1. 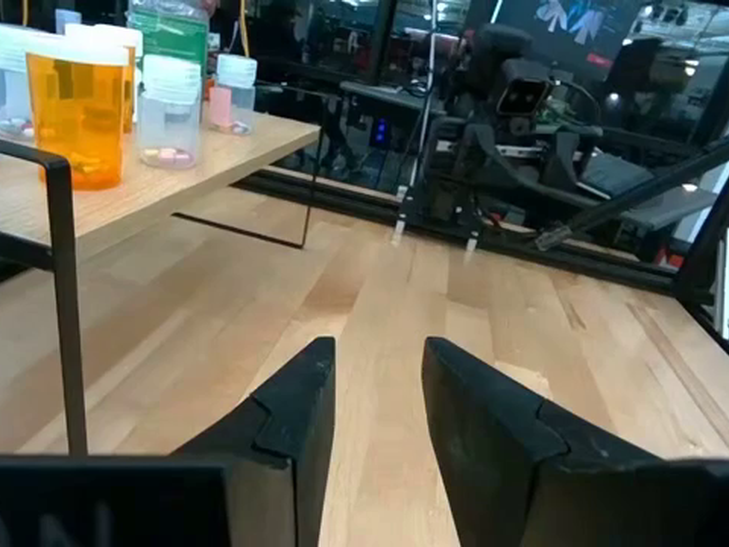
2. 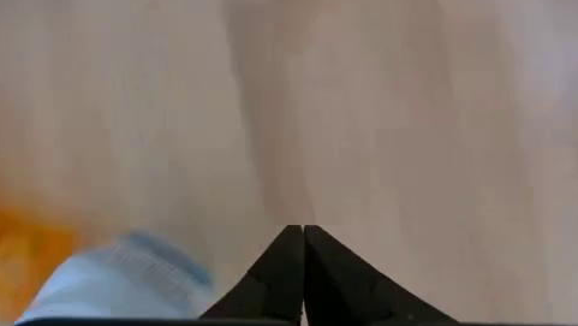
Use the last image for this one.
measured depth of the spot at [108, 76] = 310 millimeters
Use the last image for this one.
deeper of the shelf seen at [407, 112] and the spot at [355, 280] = the shelf seen at [407, 112]
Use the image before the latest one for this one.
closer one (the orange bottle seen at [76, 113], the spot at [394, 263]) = the orange bottle seen at [76, 113]
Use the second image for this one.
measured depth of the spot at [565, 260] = 336 millimeters
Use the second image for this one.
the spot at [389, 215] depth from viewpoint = 325 millimeters
